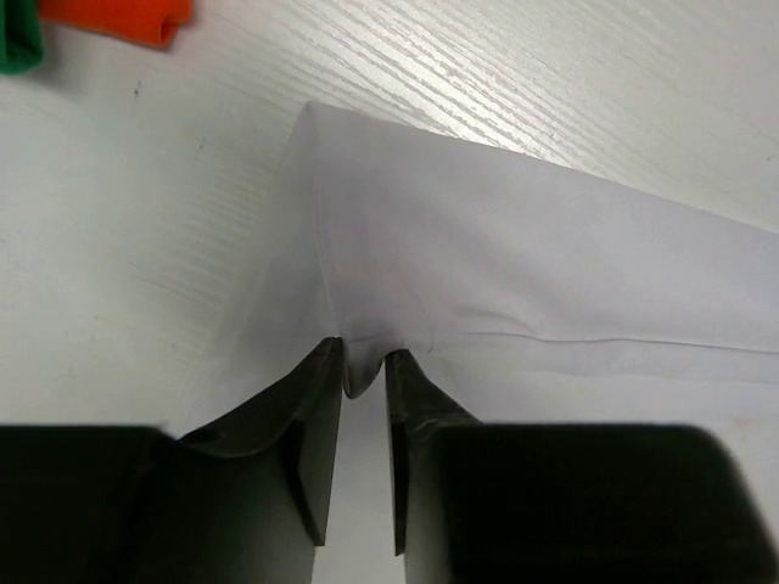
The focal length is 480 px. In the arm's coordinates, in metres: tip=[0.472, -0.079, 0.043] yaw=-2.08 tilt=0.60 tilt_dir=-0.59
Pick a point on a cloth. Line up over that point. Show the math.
Cloth: pixel (141, 21)
Where the gripper would land: (362, 320)
Offset right in the picture: about -0.061 m
Offset up in the picture: about 0.095 m
Picture right, in the arm's axes = (cos(yaw), sin(yaw)) = (cos(-2.08), sin(-2.08)) = (-0.487, -0.873)
Picture up, in the arm's axes = (-sin(yaw), cos(yaw)) = (0.873, -0.487)
Move = offset right * picture right + offset up * picture up = -0.061 * (-0.487, -0.873) + 0.095 * (0.873, -0.487) = (0.113, 0.007) m
New position = tip + move = (0.472, -0.079) + (0.113, 0.007) = (0.585, -0.072) m
Distance to move = sqrt(0.113^2 + 0.007^2) = 0.113 m
Lined up before moving (within 0.02 m)? 0.113 >= 0.02, so no
